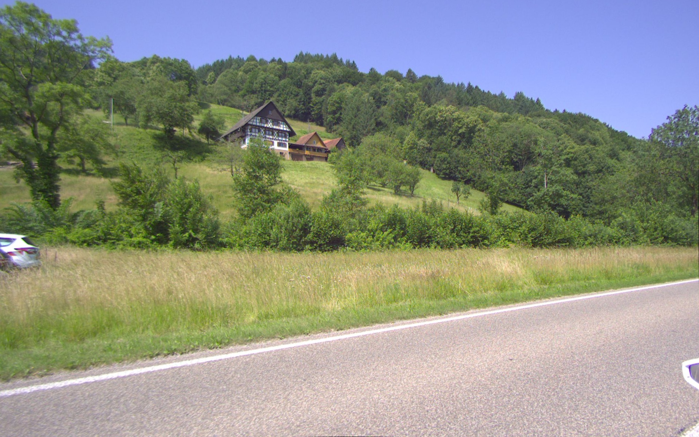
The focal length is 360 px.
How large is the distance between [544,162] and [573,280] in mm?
51702

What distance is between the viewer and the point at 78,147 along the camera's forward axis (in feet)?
119

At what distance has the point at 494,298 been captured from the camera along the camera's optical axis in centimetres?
736

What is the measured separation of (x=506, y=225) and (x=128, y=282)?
31956mm

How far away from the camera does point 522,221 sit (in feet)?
109

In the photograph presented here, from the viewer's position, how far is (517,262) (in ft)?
33.5

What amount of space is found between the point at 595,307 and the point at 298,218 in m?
21.7

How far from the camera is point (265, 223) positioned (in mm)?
27316

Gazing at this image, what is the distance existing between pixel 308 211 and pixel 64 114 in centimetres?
2671

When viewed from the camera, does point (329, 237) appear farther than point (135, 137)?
No

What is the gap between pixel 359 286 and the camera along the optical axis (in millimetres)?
7126

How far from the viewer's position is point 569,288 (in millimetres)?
8783

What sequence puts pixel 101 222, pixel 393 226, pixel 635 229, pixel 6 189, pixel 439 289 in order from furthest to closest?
pixel 6 189
pixel 635 229
pixel 393 226
pixel 101 222
pixel 439 289

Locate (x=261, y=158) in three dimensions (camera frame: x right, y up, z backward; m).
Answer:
(-10.10, 6.64, -39.86)

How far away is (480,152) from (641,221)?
62.9 ft

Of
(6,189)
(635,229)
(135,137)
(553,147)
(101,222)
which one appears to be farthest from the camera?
(135,137)

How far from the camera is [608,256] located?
1174cm

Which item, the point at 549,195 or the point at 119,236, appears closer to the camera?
the point at 119,236

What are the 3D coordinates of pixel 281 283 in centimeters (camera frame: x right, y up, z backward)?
(-149, -125, -754)

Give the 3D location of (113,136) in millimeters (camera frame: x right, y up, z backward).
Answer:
(-51195, 17504, -76986)

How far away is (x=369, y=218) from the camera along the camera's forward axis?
30.5 m

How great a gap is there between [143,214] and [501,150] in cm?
4340

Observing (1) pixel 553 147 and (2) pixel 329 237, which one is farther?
(1) pixel 553 147
